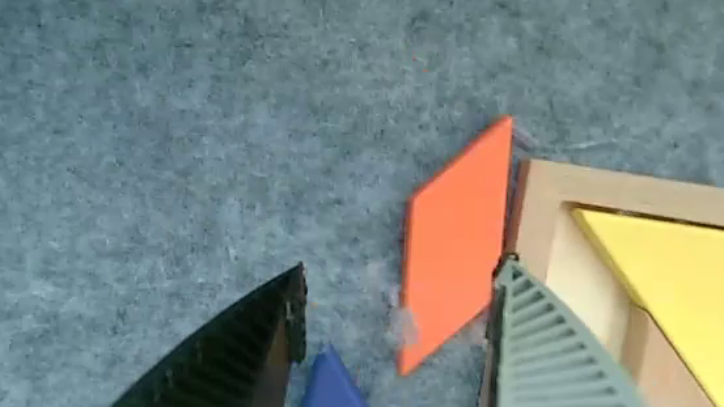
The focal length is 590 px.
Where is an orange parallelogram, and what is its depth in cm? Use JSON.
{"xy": [457, 211], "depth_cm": 15.6}
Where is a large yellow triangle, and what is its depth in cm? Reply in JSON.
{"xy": [693, 275], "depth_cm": 15.8}
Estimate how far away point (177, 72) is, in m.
0.16
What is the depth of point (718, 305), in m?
0.16
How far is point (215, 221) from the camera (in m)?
0.17
